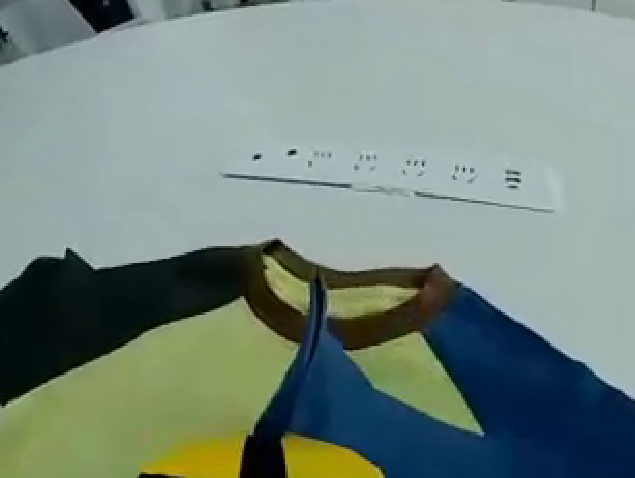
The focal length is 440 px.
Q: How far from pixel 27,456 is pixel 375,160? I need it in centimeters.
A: The straight-line distance between pixel 375,160 and pixel 27,456 is 35.3 cm.
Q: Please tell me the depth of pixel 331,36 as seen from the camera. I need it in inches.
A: Seen from the camera, pixel 331,36 lies at a depth of 25.0 in.
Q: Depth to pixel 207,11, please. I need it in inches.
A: The z-distance from the camera to pixel 207,11 is 100.0 in.
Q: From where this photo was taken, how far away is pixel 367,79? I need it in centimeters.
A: Pixel 367,79 is at a depth of 50.0 cm.
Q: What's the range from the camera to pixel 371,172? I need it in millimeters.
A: The estimated depth of pixel 371,172 from the camera is 364 mm.
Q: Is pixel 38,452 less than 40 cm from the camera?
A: yes
